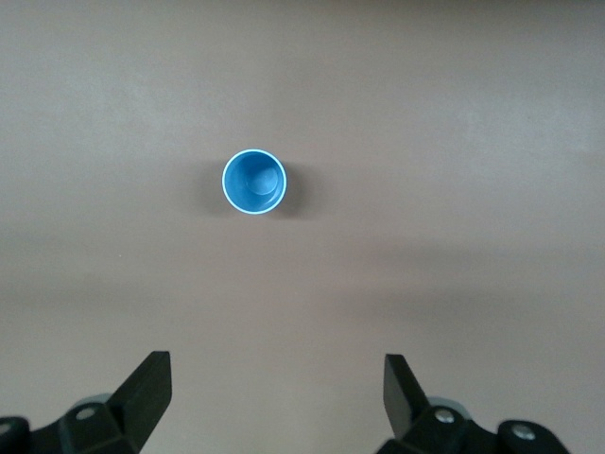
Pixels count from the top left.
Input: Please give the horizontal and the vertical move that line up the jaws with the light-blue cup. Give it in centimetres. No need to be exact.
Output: left: 6 cm and up: 10 cm
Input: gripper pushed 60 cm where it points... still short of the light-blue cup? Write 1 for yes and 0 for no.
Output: 0
